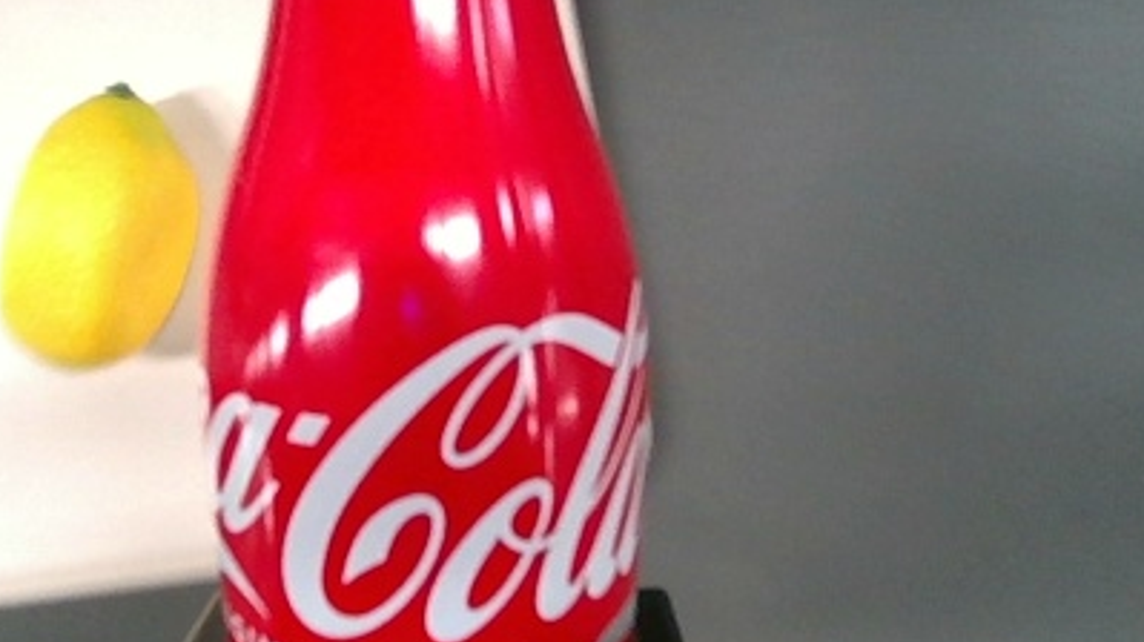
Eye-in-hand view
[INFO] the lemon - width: 2.0in
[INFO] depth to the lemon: 11.7in
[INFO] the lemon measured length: 3.1in
